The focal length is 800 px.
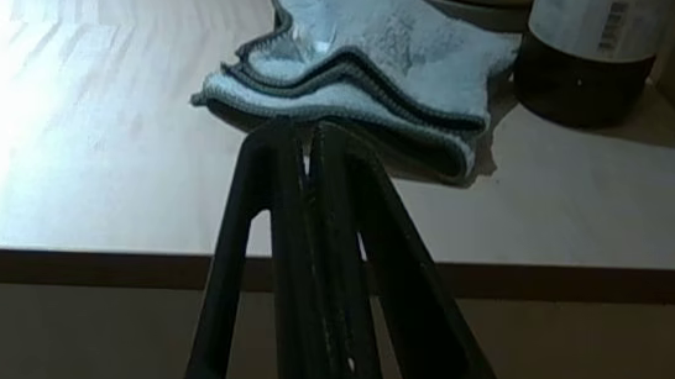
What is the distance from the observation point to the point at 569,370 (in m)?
0.376

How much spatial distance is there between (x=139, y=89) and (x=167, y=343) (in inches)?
5.54

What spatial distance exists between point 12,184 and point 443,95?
0.201 m

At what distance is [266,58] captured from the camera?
0.402 m

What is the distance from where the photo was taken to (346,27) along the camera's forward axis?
0.400 m

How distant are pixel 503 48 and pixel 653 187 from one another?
0.100 metres

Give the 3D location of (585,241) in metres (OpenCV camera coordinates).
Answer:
(0.104, 0.022, 0.354)

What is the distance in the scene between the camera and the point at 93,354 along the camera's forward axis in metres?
0.334

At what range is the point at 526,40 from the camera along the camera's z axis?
424mm

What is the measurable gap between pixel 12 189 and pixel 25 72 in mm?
104

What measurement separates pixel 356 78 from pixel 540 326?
136 millimetres

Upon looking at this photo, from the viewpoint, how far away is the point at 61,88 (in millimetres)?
399

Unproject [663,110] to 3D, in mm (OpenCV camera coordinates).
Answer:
(173, -43, 449)

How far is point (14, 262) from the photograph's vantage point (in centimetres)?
30.2

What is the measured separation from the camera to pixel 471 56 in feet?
1.367

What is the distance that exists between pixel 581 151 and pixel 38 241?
0.863 ft

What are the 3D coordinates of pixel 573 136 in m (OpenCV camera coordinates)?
(0.117, -0.027, 0.419)

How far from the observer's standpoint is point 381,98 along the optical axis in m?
0.367
